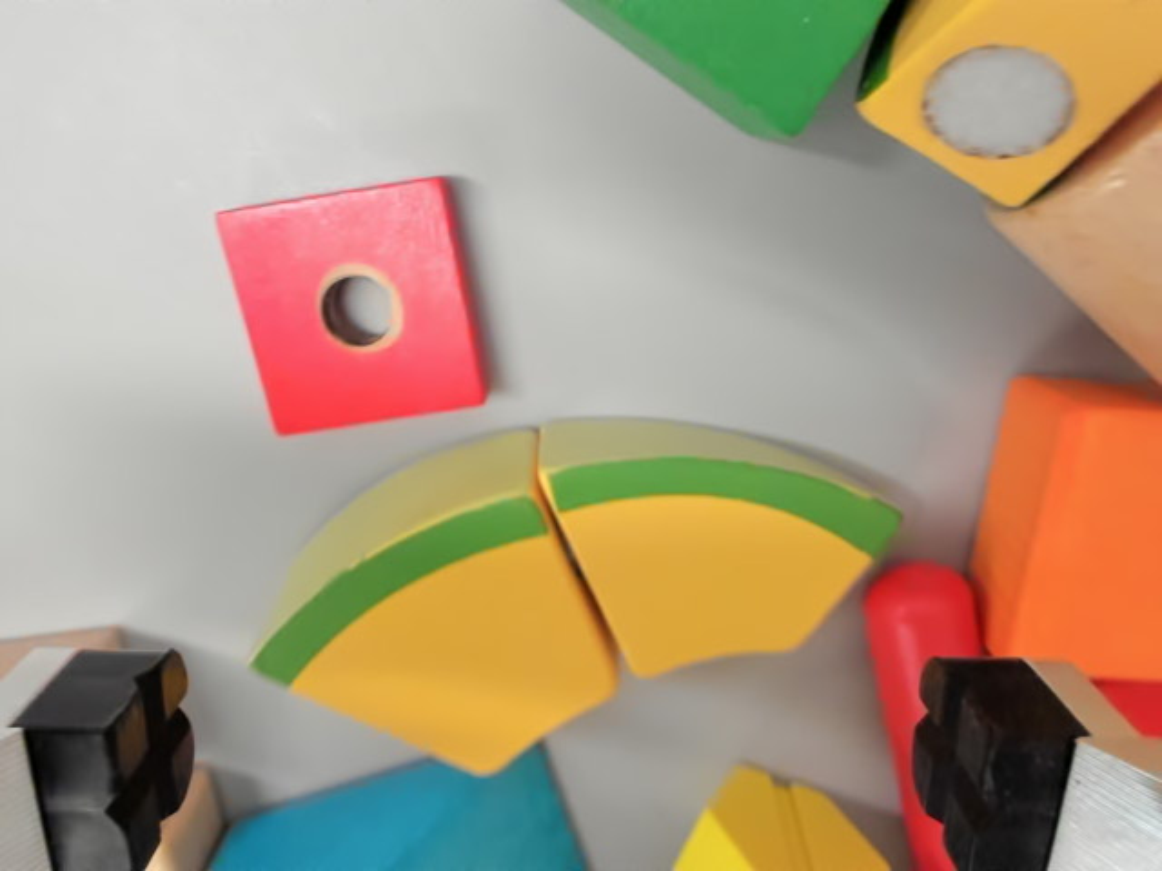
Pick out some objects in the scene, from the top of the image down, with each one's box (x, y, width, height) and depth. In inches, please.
- green block: [565, 0, 325, 138]; 4.4 in
- yellow block with hole: [859, 0, 303, 205]; 4.3 in
- yellow block: [859, 0, 303, 205]; 4.0 in
- yellow block: [990, 87, 172, 294]; 4.7 in
- red square block: [218, 178, 269, 256]; 5.4 in
- orange block: [971, 377, 191, 303]; 5.7 in
- yellow block with hole: [541, 419, 360, 258]; 5.7 in
- yellow block: [267, 430, 270, 209]; 5.7 in
- yellow block with hole: [252, 432, 365, 341]; 5.5 in
- yellow block: [559, 495, 313, 182]; 5.8 in
- yellow block: [292, 537, 325, 238]; 5.7 in
- red cylinder: [864, 563, 120, 308]; 6.1 in
- natural wood block: [0, 628, 122, 49]; 6.2 in
- blue block: [212, 748, 373, 123]; 6.2 in

